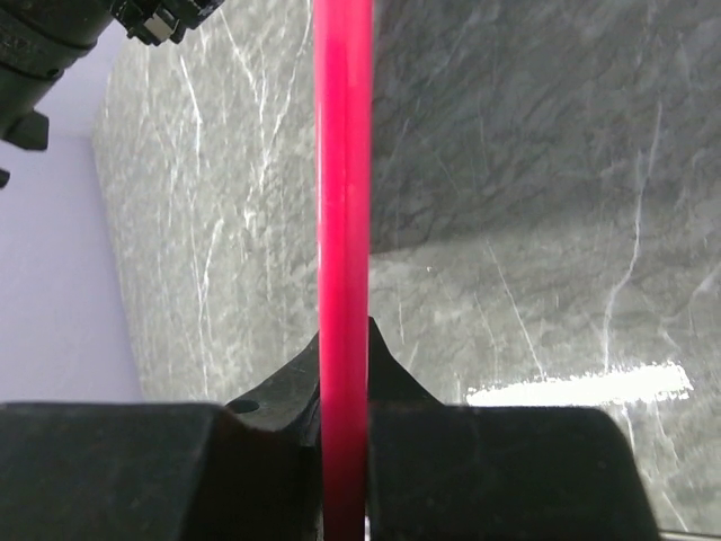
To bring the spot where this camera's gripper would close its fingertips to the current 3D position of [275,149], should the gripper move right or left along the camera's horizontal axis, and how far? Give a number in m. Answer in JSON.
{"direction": "left", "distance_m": 0.084}

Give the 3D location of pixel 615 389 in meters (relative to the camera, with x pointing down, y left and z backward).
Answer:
(0.062, -0.126, -0.224)

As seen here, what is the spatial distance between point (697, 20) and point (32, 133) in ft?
1.034

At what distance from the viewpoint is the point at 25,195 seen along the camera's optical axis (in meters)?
0.833

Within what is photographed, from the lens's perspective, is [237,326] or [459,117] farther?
[237,326]

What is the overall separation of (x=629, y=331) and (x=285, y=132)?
322 mm

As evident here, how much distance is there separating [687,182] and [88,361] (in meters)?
0.928

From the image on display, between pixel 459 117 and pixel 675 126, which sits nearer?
pixel 675 126

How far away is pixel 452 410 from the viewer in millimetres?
34

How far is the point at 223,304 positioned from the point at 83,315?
467 mm

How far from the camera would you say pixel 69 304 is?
2.687 feet

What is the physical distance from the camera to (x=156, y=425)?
0.033 m

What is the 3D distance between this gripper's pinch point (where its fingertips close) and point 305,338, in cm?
27.8

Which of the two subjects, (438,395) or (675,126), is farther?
(438,395)

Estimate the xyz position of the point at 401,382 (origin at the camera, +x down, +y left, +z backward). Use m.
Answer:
(0.023, -0.006, -0.087)

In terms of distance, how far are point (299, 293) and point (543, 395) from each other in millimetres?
240

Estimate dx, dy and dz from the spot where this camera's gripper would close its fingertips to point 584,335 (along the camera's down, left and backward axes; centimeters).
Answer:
(1.7, -11.9, -8.4)

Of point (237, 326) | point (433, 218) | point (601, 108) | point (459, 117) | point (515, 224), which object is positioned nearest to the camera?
point (601, 108)

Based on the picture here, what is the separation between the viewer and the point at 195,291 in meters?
0.593

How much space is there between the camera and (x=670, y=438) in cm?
20.8

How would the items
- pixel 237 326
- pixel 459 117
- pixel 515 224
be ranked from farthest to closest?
pixel 237 326
pixel 459 117
pixel 515 224

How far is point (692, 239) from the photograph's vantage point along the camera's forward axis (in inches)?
7.67

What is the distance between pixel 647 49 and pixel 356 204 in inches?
8.49

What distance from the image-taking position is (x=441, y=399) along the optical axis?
0.307m

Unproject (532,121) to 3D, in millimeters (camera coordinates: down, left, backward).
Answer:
(-81, -90, -241)

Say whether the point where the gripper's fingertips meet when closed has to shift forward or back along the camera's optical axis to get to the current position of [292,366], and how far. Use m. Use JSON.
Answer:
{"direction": "back", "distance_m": 0.054}

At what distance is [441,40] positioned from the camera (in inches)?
10.95
